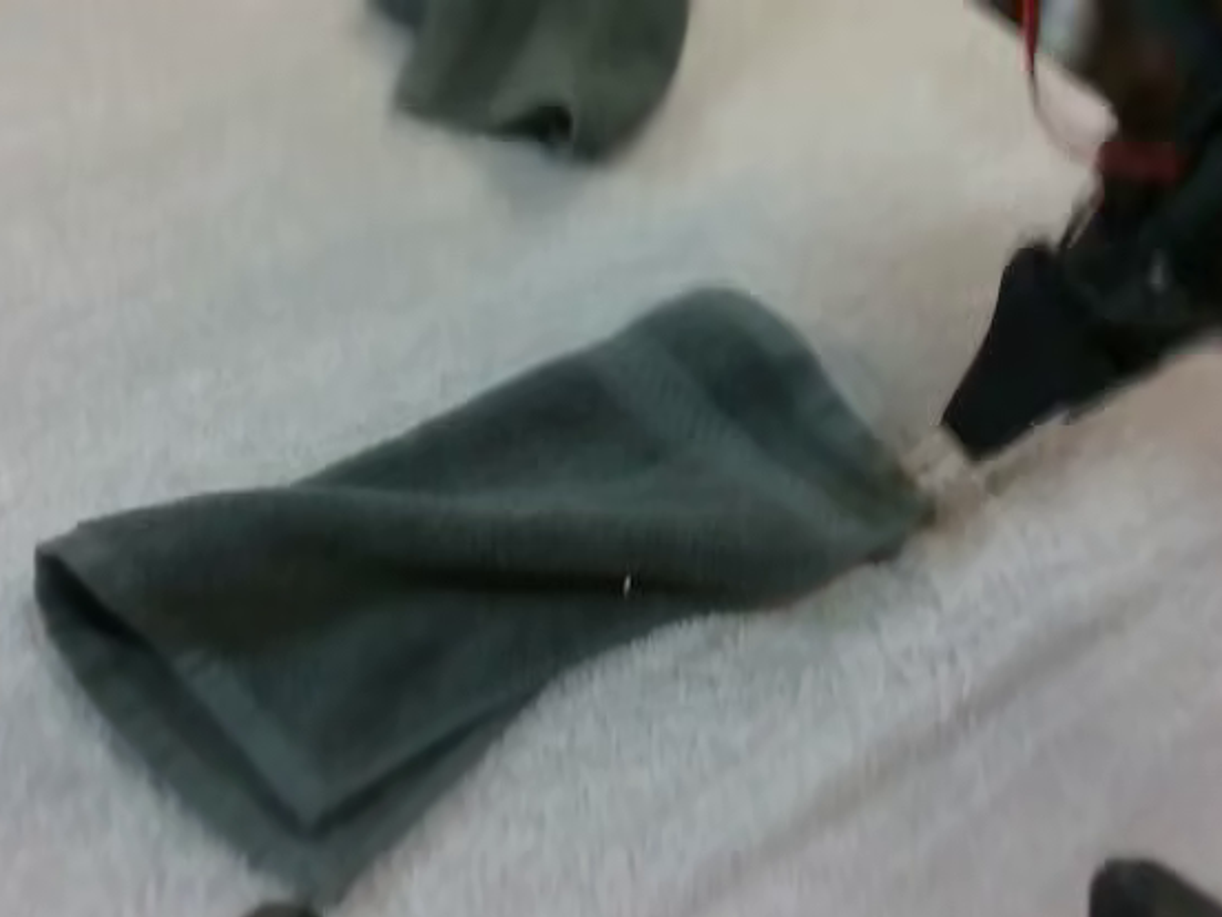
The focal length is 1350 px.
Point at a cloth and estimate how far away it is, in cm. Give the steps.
Location: (572, 76)
Edge pixels: (401, 78), (671, 78)
Size in pixels = 671 - 401 = 270 px
Real size ≈ 11.6 cm
Distance = focal length * real size / size in pixels = 1350 * 11.6 / 270 = 58.0 cm
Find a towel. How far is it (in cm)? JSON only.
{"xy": [311, 647], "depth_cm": 42.2}
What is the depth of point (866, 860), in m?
0.422
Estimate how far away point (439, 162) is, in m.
0.542
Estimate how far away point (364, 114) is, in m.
0.546
